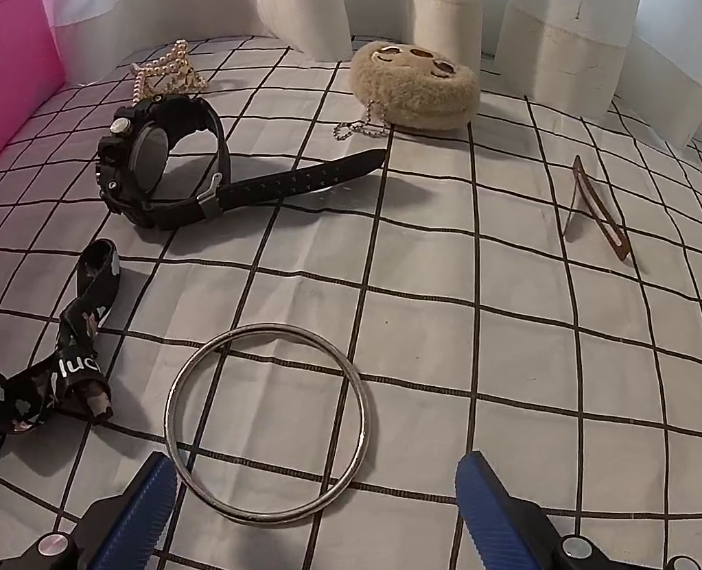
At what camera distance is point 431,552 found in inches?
4.42

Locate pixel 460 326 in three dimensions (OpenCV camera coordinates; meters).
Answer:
(0.043, 0.015, 0.161)

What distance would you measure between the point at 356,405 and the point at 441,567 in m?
0.063

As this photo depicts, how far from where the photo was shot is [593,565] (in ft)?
0.191

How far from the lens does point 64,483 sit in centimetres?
11.7

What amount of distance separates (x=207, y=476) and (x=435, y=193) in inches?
6.41

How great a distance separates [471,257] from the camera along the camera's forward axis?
0.596 ft

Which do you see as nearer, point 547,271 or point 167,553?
point 167,553

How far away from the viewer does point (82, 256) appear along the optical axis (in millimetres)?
156

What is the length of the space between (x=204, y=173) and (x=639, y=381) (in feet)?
0.766

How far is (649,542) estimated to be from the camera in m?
0.109

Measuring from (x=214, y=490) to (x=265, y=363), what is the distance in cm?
4.9

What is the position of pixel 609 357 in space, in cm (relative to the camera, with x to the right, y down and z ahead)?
(11.2, 2.6, 15.6)

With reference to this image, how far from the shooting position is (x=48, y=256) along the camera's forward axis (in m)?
0.182

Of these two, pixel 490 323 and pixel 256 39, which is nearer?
pixel 490 323

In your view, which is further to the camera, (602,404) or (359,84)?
(359,84)

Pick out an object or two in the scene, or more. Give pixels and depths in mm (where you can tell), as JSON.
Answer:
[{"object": "silver bangle", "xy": [267, 425]}, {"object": "fuzzy beige keychain charm", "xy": [414, 85], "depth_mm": 204}, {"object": "brown hair clip", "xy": [596, 208], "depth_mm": 210}]

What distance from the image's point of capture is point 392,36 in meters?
0.330
